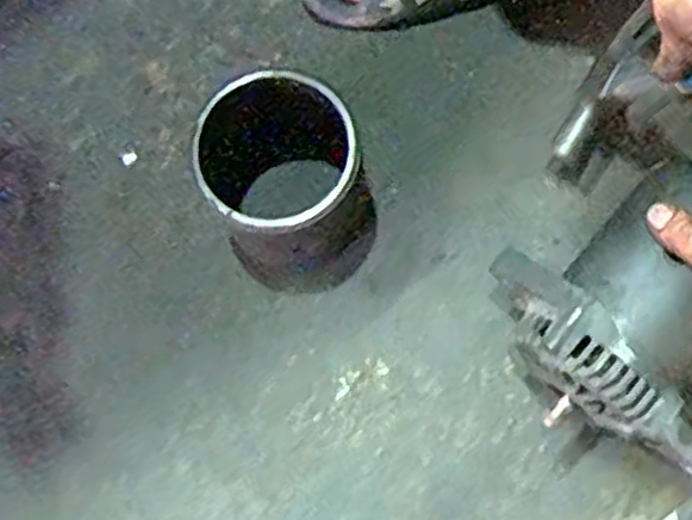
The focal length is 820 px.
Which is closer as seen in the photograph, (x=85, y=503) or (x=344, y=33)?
(x=85, y=503)

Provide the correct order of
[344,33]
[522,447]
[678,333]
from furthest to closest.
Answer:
[344,33]
[522,447]
[678,333]

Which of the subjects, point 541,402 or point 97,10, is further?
point 97,10

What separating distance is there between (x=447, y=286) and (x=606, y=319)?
15.3cm

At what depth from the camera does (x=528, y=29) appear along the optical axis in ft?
2.159

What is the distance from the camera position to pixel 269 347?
631 mm

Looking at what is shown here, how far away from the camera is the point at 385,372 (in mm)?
618

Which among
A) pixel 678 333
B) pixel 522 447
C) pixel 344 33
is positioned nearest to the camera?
pixel 678 333

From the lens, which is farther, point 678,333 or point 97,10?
point 97,10

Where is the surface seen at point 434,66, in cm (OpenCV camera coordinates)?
(7.2, -15.8, 66.6)

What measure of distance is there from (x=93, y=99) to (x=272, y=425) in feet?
0.993

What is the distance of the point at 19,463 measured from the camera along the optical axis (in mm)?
605

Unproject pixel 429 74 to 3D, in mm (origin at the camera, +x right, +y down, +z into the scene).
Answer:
(68, -151, 665)

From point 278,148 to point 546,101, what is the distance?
0.710 feet

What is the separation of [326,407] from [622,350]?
0.227 m

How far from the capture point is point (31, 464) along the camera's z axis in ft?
1.987

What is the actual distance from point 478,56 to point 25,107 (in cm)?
37.0

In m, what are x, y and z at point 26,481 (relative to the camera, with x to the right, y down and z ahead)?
(-0.230, 0.160, 0.600)

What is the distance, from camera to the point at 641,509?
22.70 inches

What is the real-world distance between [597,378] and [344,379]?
0.199 metres

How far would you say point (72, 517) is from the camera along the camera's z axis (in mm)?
599

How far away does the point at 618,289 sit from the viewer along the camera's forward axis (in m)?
0.504

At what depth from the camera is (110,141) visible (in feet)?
2.194
